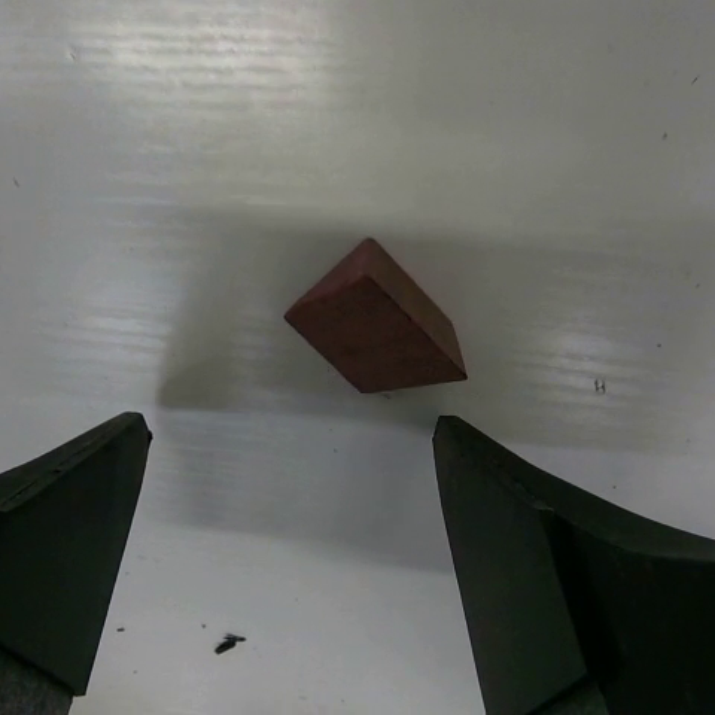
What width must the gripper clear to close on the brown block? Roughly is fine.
3 centimetres

